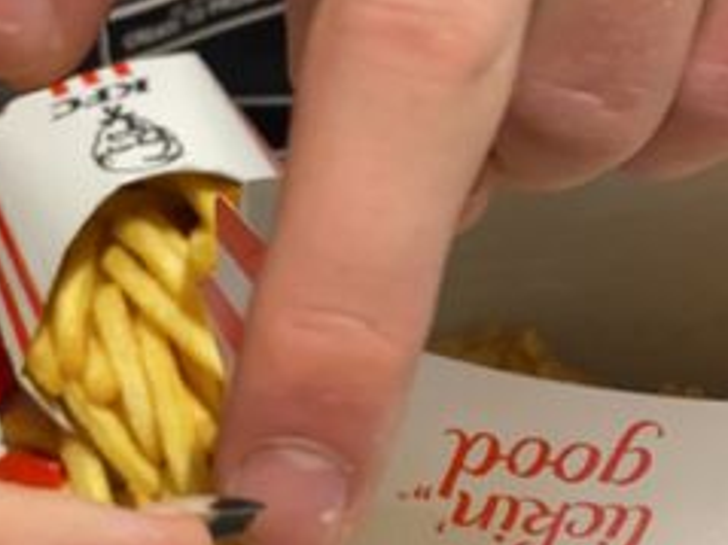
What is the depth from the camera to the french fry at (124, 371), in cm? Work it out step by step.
Edge pixels: (102, 283), (154, 460)
Actual size parallel to the image plane: about 3.7 cm
Apparent size = sqrt((154 - 102)^2 + (460 - 283)^2) = 184 px
Focal length: about 2130 px
Depth = focal length * actual size / apparent size = 2130 * 3.7 / 184 = 42.8 cm
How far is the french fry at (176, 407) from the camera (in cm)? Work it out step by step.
Edge pixels: (147, 325), (186, 492)
Actual size parallel to the image plane: about 3.4 cm
Apparent size = sqrt((186 - 147)^2 + (492 - 325)^2) = 171 px
Depth = focal length * actual size / apparent size = 2130 * 3.4 / 171 = 42.4 cm
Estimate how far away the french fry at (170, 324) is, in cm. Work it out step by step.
Edge pixels: (107, 249), (223, 379)
Actual size parallel to the image plane: about 3.6 cm
Apparent size = sqrt((223 - 107)^2 + (379 - 249)^2) = 174 px
Depth = focal length * actual size / apparent size = 2130 * 3.6 / 174 = 44.1 cm
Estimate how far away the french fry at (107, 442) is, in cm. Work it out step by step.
Edge pixels: (63, 396), (157, 499)
Actual size parallel to the image plane: about 2.8 cm
Apparent size = sqrt((157 - 63)^2 + (499 - 396)^2) = 139 px
Depth = focal length * actual size / apparent size = 2130 * 2.8 / 139 = 42.9 cm
